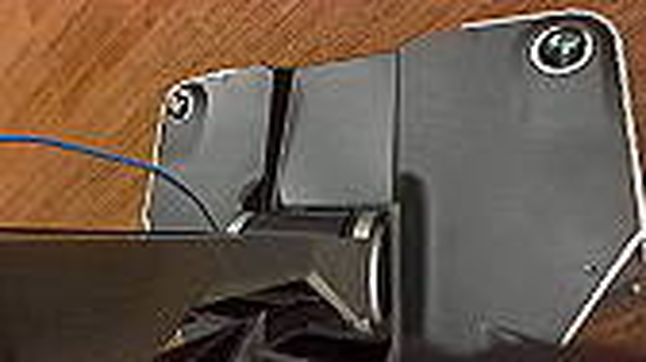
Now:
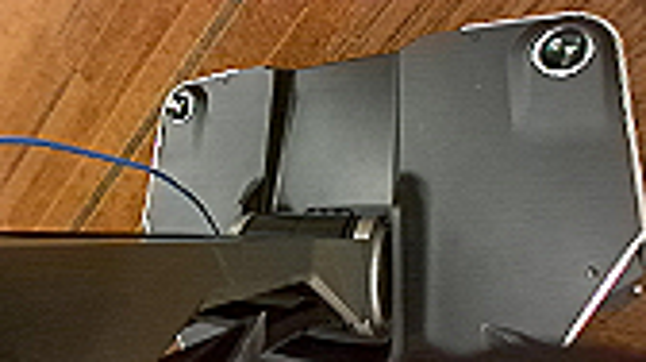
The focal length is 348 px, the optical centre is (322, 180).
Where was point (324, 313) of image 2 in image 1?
[324, 311]
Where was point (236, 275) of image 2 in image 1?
[235, 276]
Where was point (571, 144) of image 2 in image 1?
[570, 143]
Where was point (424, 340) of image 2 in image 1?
[424, 340]
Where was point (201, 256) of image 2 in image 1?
[200, 257]
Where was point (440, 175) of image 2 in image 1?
[439, 174]
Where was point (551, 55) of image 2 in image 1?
[551, 53]
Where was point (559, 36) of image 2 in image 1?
[559, 33]
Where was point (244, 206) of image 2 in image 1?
[243, 205]
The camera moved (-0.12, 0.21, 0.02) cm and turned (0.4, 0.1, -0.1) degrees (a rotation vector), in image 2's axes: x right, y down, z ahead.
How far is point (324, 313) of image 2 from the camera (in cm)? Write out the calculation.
In image 1: (324, 311)
Lens distortion: small
Corrected for the turn = (324, 311) rotated by (-0.4, -0.1, 0.1) degrees = (323, 314)
Parallax in x = 323 − 324 = -1 px, too small to triangulate
Depth ≈ 29.5 cm
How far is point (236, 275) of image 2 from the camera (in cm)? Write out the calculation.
In image 1: (235, 276)
Lens distortion: small
Corrected for the turn = (235, 276) rotated by (-0.4, -0.1, 0.1) degrees = (234, 279)
Parallax in y = 279 − 275 = 4 px, too small to triangulate
Depth ≈ 19.3 cm
